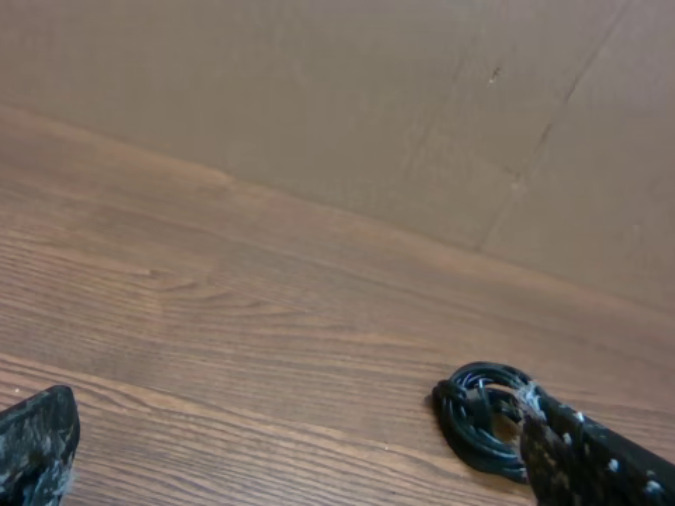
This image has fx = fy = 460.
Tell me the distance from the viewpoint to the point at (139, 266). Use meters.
0.376 meters
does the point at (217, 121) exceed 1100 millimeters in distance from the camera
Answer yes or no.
no
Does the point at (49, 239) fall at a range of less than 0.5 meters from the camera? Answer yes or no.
yes
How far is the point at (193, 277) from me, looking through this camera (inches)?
15.4 inches
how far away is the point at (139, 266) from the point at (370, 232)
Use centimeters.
31.1 centimeters
